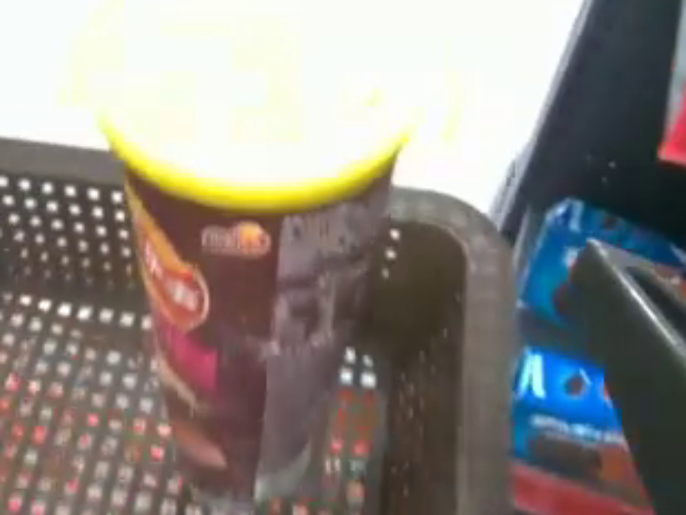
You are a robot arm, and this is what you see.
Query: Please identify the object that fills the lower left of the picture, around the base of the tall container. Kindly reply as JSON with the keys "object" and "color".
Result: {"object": "perforated basket", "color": "dark grey-brown"}
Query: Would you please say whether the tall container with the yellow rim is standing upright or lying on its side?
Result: The container is standing upright.
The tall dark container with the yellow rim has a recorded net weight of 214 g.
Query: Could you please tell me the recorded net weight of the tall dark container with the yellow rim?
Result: 214 g
Query: Estimate the true distance between pixel <311, 76> and pixel <220, 147>. I need it in millimetres.
Result: 26
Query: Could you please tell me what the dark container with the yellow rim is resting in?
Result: It is resting in a dark basket with a perforated pattern of holes.
Query: How far is it from pixel <283, 320> over to the can @ <254, 358> in millimetres?
Result: 19
